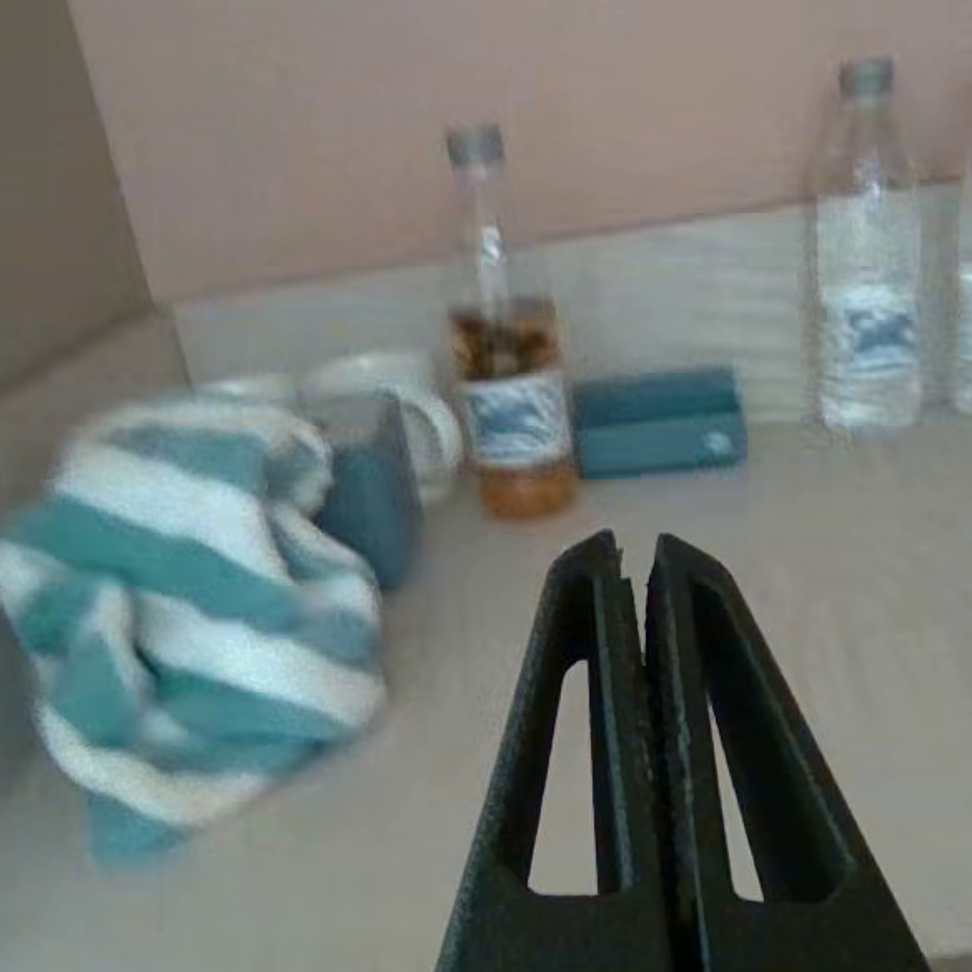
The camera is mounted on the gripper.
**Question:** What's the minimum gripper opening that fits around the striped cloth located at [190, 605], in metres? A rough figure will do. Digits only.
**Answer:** 0.15

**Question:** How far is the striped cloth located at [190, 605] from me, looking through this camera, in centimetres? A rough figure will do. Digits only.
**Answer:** 46

